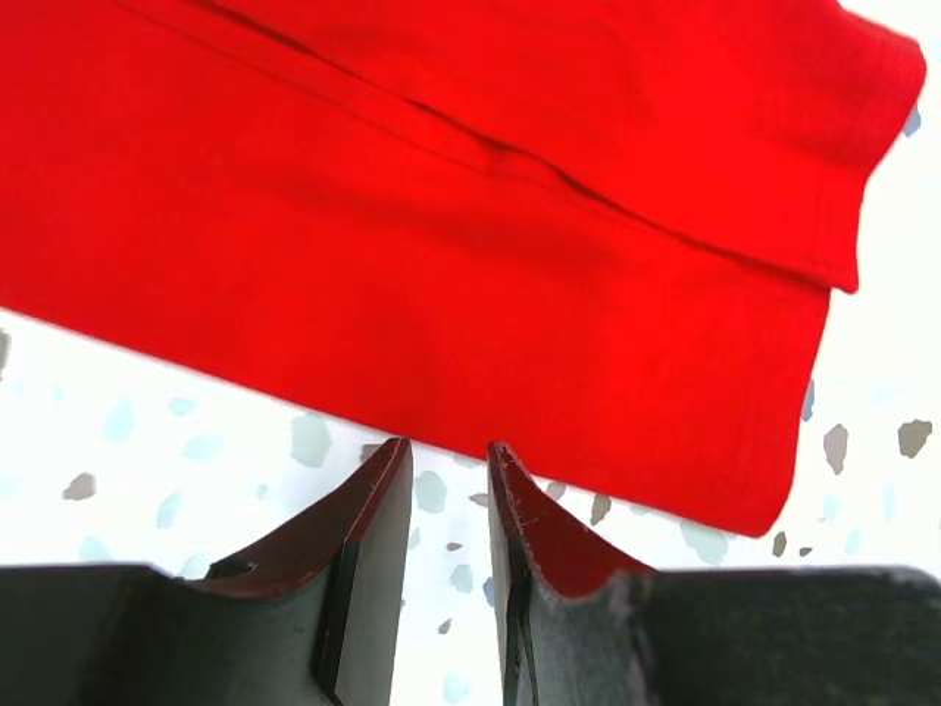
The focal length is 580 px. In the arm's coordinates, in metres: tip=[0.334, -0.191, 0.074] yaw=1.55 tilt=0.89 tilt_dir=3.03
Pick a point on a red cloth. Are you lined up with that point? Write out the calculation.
Red cloth: at (553, 227)
Going straight down, the gripper lands at: (434, 431)
Offset right in the picture ≈ 0.044 m
Offset up in the picture ≈ 0.077 m
Picture right, in the arm's axes = (cos(yaw), sin(yaw)) = (cos(1.55), sin(1.55)) = (0.021, 1.000)
Picture up, in the arm's axes = (-sin(yaw), cos(yaw)) = (-1.000, 0.021)
Move = offset right × picture right + offset up × picture up = 0.044 × (0.021, 1.000) + 0.077 × (-1.000, 0.021) = (-0.076, 0.046) m
Target = tip + move = (0.334, -0.191) + (-0.076, 0.046) = (0.258, -0.145) m
Length of the move = √((-0.076)² + 0.046²) = 0.089 m
Lined up (within 0.02 m)? 0.089 ≥ 0.02, so no
